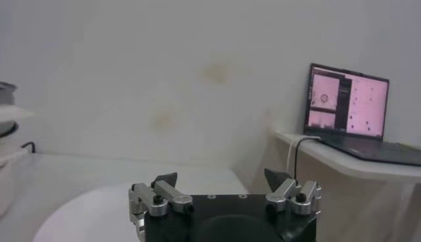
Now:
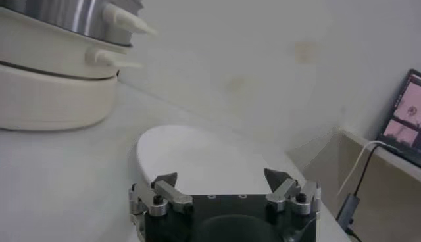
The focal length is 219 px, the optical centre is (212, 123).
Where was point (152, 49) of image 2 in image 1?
[63, 112]
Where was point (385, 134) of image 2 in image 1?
[309, 124]
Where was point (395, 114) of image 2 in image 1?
[312, 104]
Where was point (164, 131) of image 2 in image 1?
[77, 204]
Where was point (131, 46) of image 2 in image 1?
[8, 133]
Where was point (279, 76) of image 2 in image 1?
[199, 101]
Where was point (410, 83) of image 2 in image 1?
[315, 75]
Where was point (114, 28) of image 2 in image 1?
out of view
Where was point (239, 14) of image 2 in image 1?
[141, 56]
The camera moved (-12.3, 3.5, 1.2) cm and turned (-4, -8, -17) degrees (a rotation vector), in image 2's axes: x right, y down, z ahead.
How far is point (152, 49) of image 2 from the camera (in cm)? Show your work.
Match in image 1: (63, 112)
Lens distortion: small
Corrected for the turn = (63, 112) rotated by (4, 8, 17) degrees = (113, 62)
Shift in x = 113 - 152 = -39 px
Pixels from centre = 113 - 212 = -99 px
Depth = (focal length * move right - pixels from centre * move ahead) / shift = (219 * (-12.3) - (-99) * 1.2) / (-39) = (-2693.7 - (-118.8)) / (-39) = -2574.9 / (-39) = 66.0 cm
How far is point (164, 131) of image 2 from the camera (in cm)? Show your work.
Match in image 1: (77, 204)
Lens distortion: small
Corrected for the turn = (77, 204) rotated by (4, 8, 17) degrees = (104, 147)
Shift in x = 104 - 164 = -60 px
Pixels from centre = 104 - 212 = -108 px
Depth = (focal length * move right - pixels from centre * move ahead) / shift = (219 * (-12.3) - (-108) * 1.2) / (-60) = (-2693.7 - (-129.6)) / (-60) = -2564.1 / (-60) = 42.7 cm
